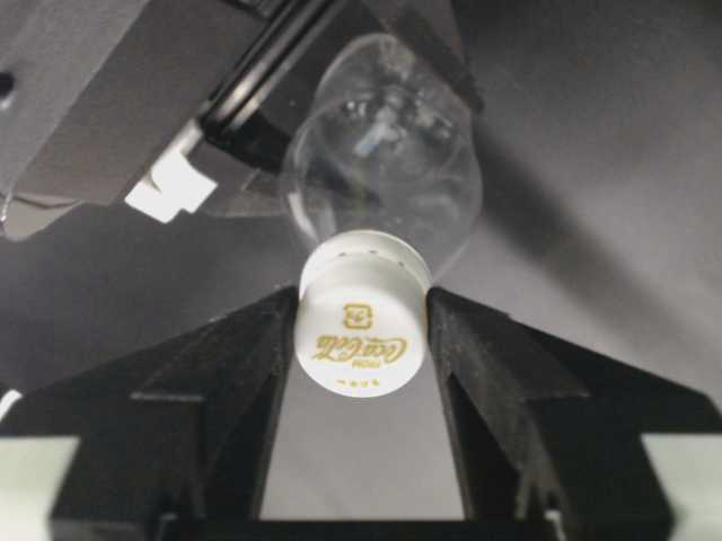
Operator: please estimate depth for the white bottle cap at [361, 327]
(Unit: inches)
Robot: 6.4 inches
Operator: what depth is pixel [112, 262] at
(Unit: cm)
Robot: 40.6 centimeters
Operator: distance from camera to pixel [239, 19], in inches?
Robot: 5.8 inches
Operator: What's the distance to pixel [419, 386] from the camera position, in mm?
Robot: 427 millimeters
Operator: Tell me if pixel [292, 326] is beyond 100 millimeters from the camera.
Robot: yes
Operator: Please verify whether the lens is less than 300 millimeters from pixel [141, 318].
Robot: no
